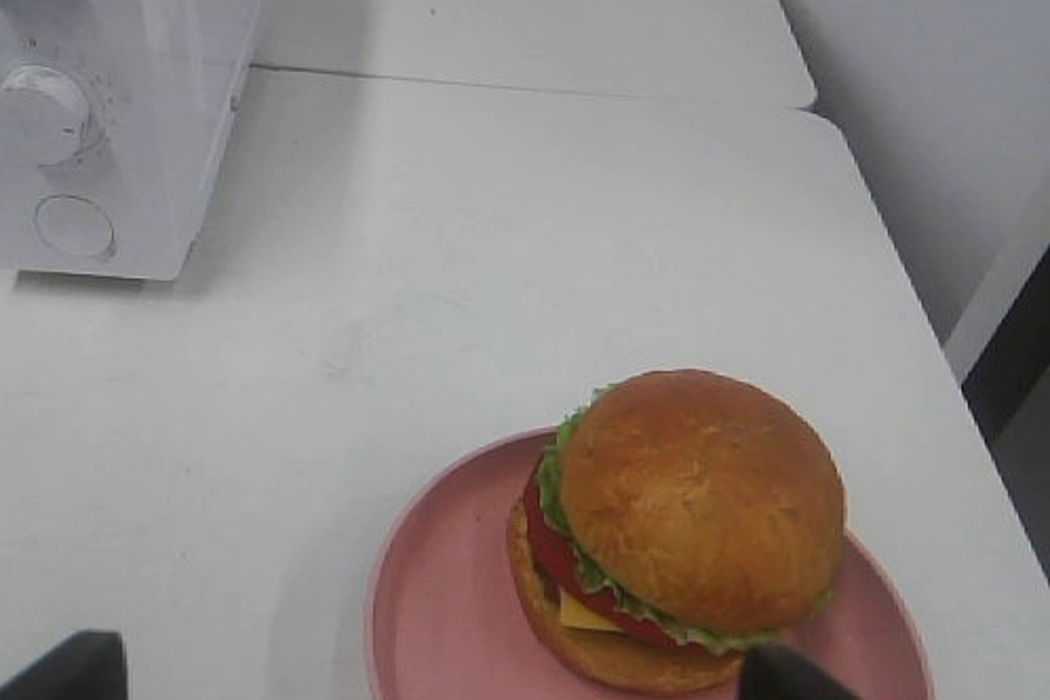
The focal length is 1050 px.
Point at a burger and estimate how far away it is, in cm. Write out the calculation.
Position in the image: (679, 513)
Opposite edges: (537, 637), (806, 422)
Span in the image = sqrt((806 - 537)**2 + (637 - 422)**2) = 344 px
Real span ~ 11.7 cm
Depth = focal length * real span / span in the image = 1050 * 11.7 / 344 = 35.7 cm
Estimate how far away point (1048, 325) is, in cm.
101.1
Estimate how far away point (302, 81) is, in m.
0.67
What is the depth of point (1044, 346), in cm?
103.2
